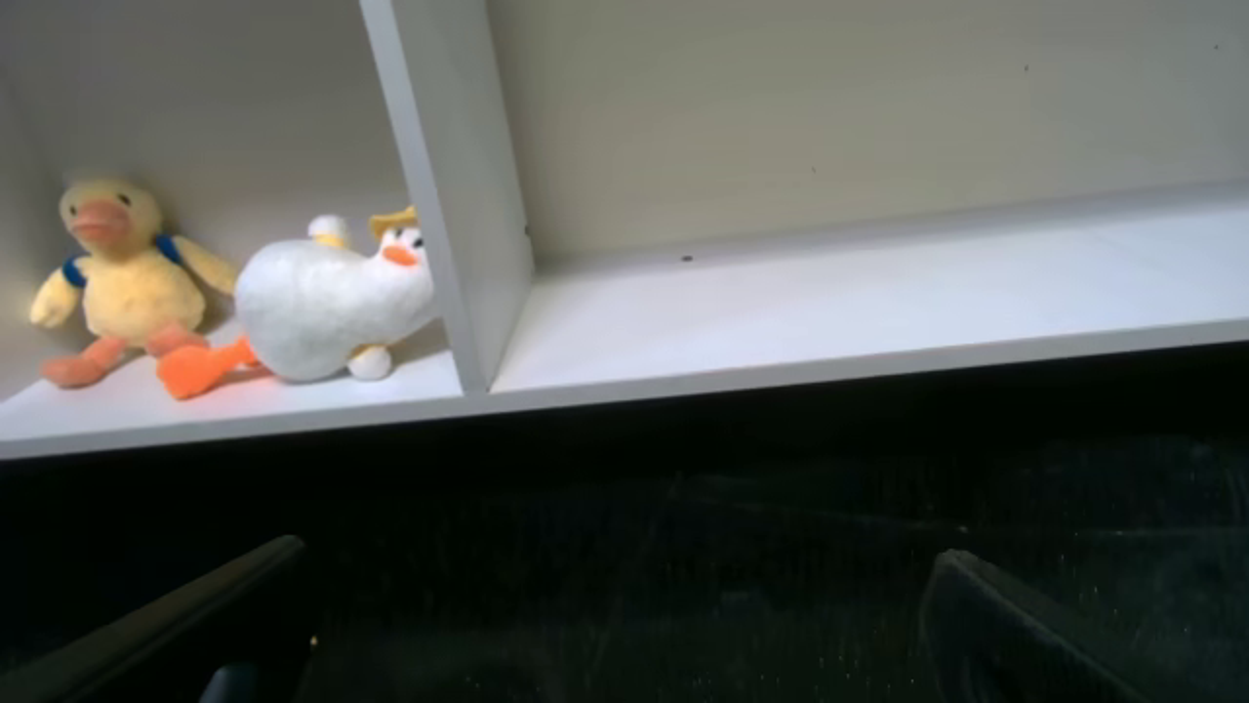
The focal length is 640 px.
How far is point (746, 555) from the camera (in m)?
0.320
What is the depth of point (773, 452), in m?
0.388
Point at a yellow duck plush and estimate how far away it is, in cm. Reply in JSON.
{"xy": [137, 289], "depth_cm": 39.7}
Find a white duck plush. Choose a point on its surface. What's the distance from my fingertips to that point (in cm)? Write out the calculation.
Where the fingertips would meet: pixel (623, 554), depth ≈ 9.9 cm
White duck plush: pixel (332, 303), depth ≈ 32.8 cm
Forward = object depth - fingertip depth = 32.8 - 9.9 = 22.9 cm
Right of the fingertips ≈ -14.9 cm
Down from the fingertips ≈ -5.8 cm
Straight-line distance = √(forward² + right² + down²) = √(22.9² + (-14.9)² + (-5.8)²) = 27.9 cm
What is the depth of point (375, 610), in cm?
32.1
